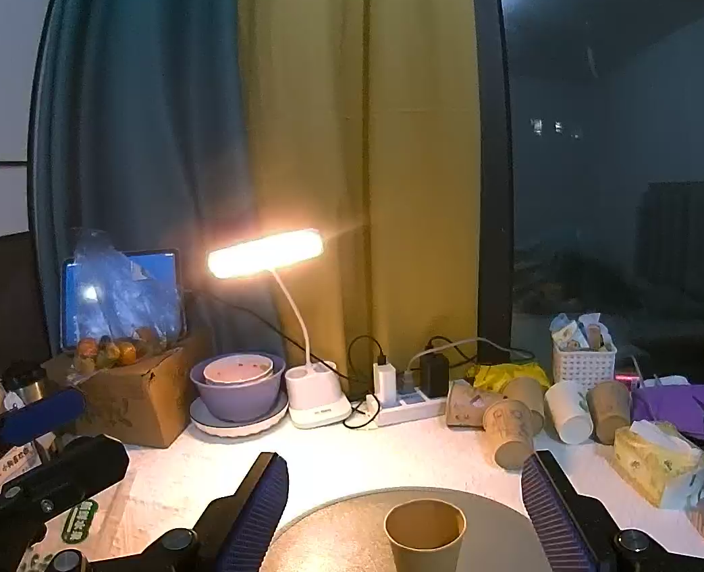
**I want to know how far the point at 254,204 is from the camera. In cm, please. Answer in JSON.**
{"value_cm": 65.7}

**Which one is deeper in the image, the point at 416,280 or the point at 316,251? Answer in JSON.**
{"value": "point at 416,280"}

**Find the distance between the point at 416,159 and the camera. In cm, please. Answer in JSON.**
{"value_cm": 61.8}

